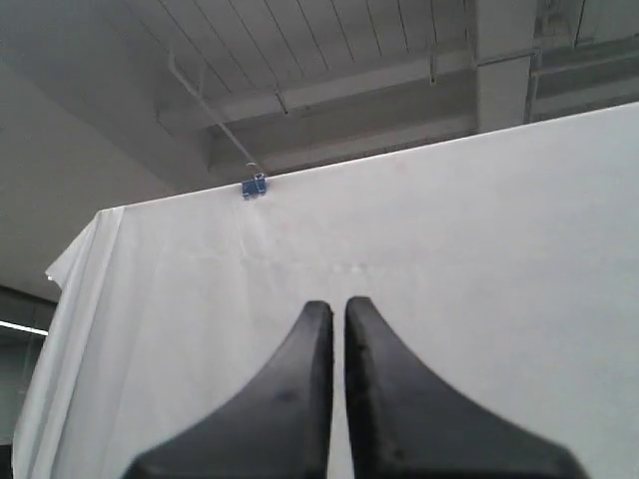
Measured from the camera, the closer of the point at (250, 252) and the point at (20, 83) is the point at (250, 252).
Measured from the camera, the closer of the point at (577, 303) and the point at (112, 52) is the point at (577, 303).
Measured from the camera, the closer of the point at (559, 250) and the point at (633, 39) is the point at (559, 250).
